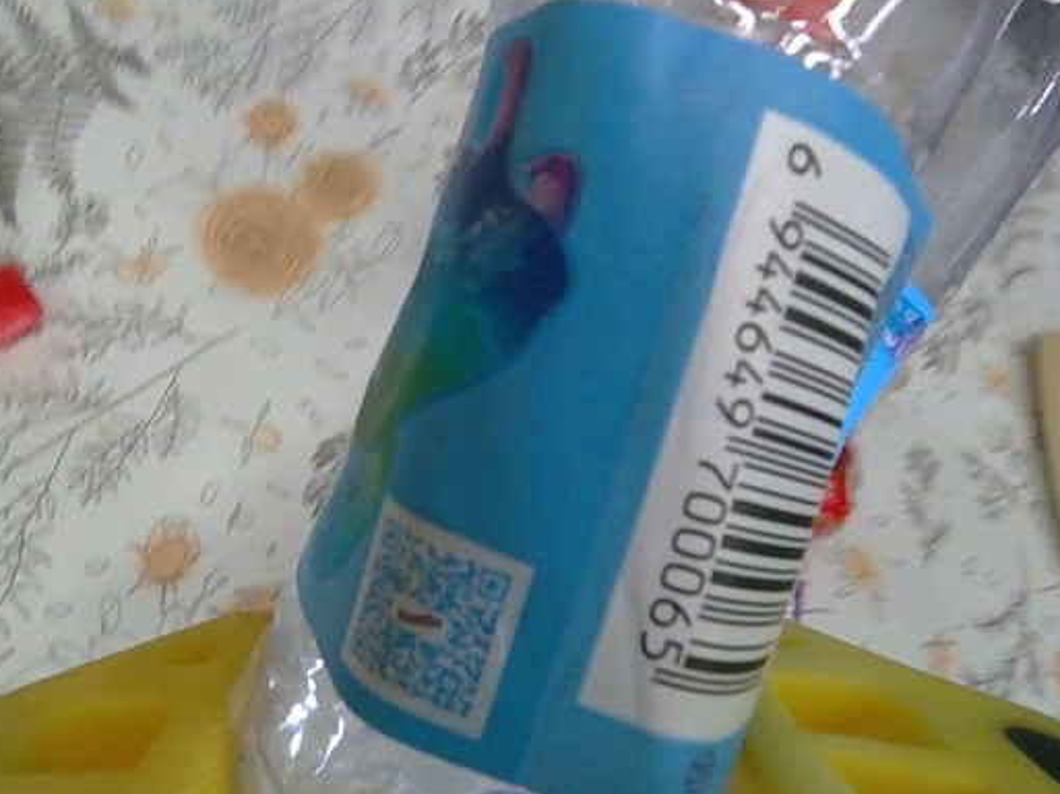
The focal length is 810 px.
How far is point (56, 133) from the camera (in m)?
0.299
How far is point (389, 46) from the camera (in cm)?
36.1
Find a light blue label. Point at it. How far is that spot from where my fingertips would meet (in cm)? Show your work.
Where the fingertips would meet: pixel (470, 649), depth ≈ 9.4 cm
Light blue label: pixel (651, 261), depth ≈ 4.6 cm
Forward = object depth − fingertip depth = 4.6 − 9.4 = -4.8 cm
Right of the fingertips ≈ 0.9 cm
Down from the fingertips ≈ -4.0 cm
Straight-line distance = √(forward² + right² + down²) = √((-4.8)² + 0.9² + (-4.0)²) = 6.3 cm
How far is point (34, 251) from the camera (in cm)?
27.8
